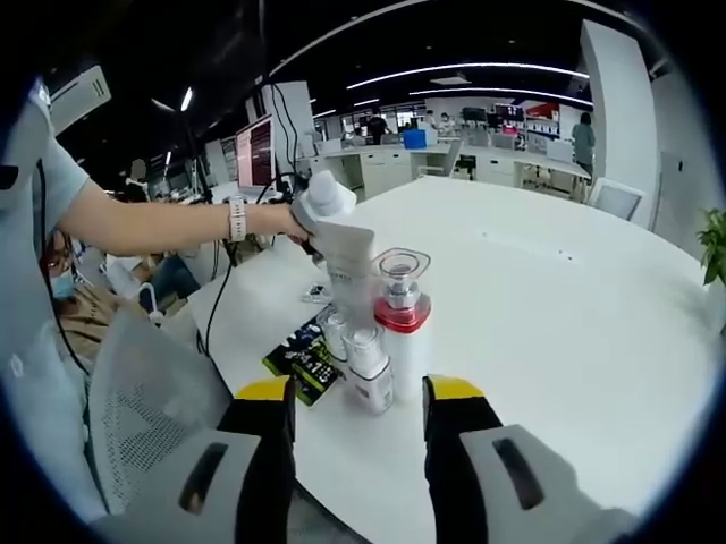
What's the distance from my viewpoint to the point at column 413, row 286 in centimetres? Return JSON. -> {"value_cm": 16.9}
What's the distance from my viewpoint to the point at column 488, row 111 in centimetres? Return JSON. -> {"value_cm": 346.1}
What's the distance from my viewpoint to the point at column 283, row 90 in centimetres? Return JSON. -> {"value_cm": 335.4}
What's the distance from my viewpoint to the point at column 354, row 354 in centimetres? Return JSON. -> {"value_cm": 17.5}
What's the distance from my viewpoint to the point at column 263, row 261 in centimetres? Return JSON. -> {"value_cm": 58.2}
